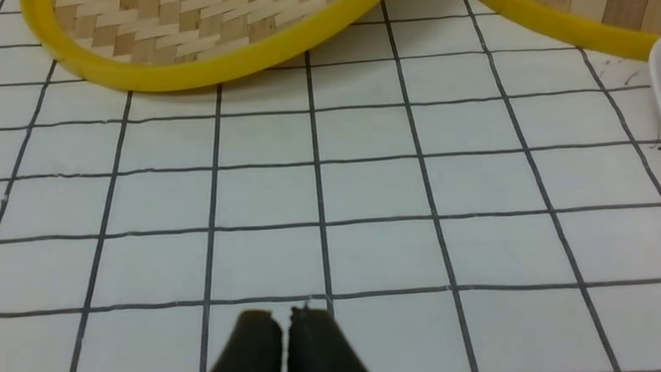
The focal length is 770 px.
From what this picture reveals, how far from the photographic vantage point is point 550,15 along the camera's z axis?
419 millimetres

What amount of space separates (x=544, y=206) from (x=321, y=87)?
0.13 meters

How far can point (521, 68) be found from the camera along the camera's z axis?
1.327 feet

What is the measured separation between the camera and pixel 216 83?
376 millimetres

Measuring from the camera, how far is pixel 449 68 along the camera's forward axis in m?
0.41

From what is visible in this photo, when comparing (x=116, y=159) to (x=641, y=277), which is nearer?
(x=641, y=277)

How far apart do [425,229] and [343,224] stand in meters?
0.03

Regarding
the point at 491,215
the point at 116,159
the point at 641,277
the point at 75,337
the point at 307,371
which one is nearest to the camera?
the point at 307,371

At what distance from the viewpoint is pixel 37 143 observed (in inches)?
14.44

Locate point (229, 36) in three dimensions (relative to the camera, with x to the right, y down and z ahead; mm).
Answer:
(-53, -79, 399)

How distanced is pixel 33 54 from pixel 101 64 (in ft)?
0.20

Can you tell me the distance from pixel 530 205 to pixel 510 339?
0.07m

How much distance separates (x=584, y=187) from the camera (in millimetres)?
339

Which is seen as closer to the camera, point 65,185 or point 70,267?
point 70,267

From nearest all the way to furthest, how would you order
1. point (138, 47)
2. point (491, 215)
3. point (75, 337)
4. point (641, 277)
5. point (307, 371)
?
point (307, 371) < point (75, 337) < point (641, 277) < point (491, 215) < point (138, 47)

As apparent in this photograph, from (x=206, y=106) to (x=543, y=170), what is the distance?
0.17 meters

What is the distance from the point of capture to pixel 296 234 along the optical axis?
32.0 centimetres

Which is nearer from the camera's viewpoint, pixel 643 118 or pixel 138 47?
pixel 643 118

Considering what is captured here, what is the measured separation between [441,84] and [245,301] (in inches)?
6.52

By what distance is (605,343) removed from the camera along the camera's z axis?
11.08 inches

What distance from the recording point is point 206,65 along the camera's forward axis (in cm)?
37.2

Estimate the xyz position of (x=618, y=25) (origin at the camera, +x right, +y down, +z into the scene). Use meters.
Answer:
(0.144, -0.082, 0.401)

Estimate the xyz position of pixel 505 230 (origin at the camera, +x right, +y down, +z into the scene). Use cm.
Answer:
(7.1, 1.8, 32.1)
